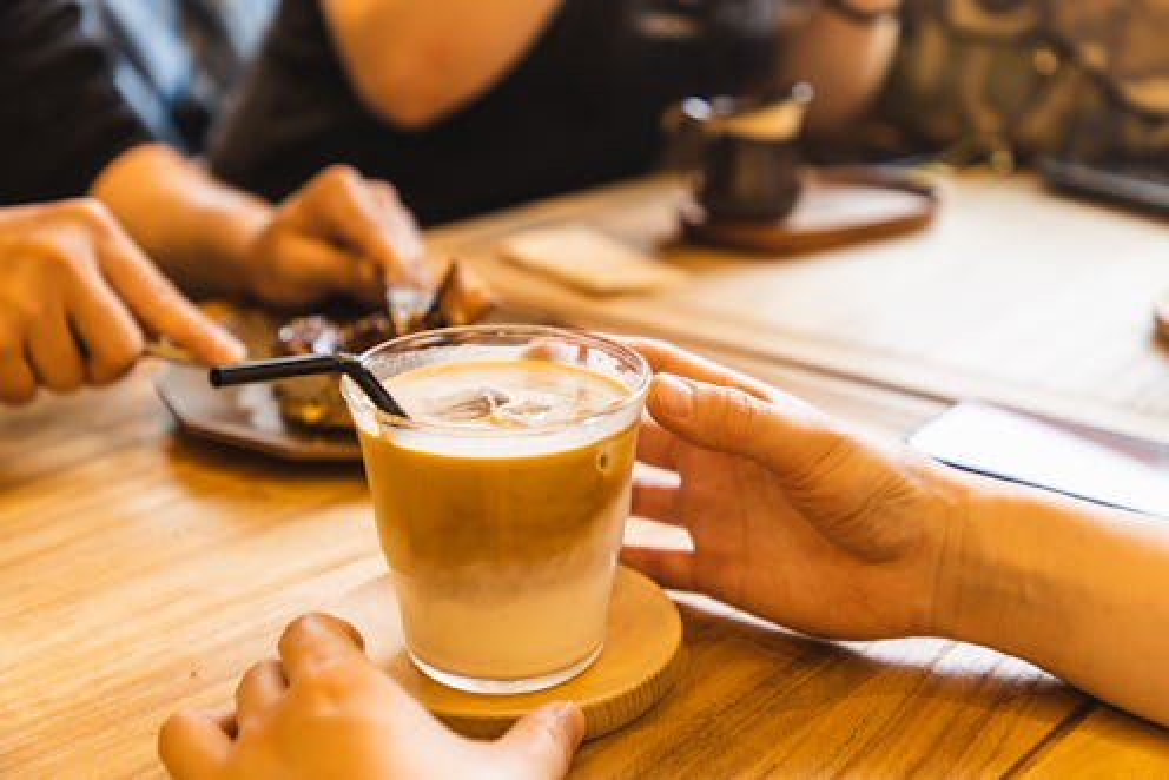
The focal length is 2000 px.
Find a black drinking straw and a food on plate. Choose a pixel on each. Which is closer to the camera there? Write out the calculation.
Black drinking straw: at (305, 371), depth: about 55.9 cm
Food on plate: at (366, 335), depth: about 77.4 cm
Depths: 55.9 < 77.4
Closer to the camera: black drinking straw
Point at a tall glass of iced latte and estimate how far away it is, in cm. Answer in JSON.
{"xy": [503, 496], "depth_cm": 53.1}
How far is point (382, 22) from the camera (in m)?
1.082
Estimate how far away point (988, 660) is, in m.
0.595
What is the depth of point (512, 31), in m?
1.127
